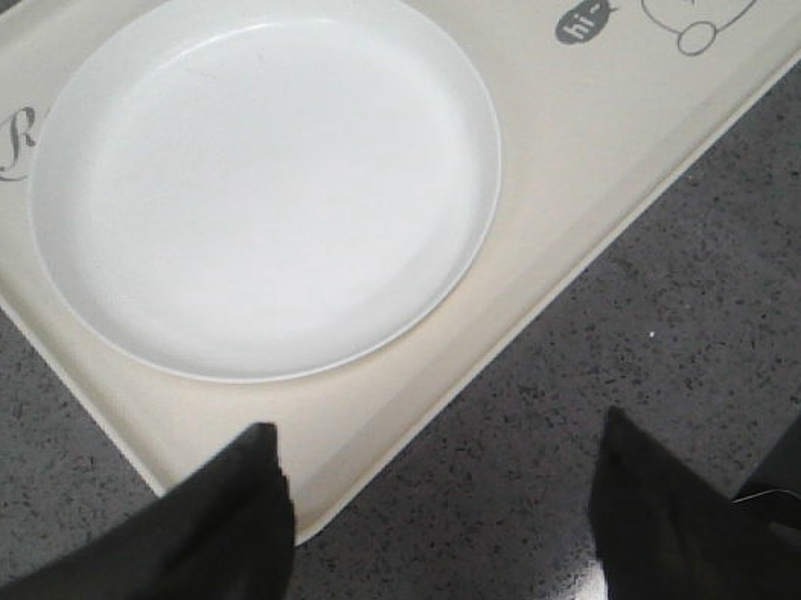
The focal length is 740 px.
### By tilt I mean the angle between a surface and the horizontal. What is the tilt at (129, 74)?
45°

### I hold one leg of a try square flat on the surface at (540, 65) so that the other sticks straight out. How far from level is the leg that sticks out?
89°

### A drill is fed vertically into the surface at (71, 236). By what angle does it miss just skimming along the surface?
43°

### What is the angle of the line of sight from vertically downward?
23°

